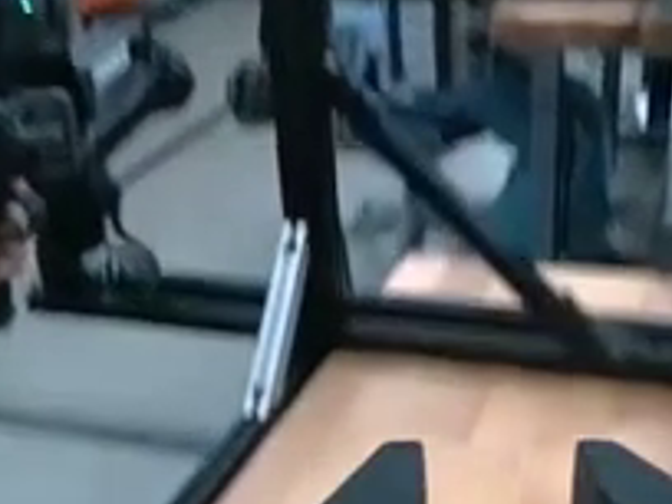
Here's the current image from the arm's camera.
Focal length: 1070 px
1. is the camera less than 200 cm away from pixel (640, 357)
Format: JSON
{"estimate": true}
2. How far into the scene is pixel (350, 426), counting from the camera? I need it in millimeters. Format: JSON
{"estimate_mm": 751}
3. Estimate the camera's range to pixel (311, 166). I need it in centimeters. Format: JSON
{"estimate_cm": 80.5}
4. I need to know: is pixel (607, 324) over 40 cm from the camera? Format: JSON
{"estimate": true}
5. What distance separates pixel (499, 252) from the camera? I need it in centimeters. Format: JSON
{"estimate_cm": 78.0}
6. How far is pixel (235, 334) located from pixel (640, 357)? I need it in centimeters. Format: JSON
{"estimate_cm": 32.5}
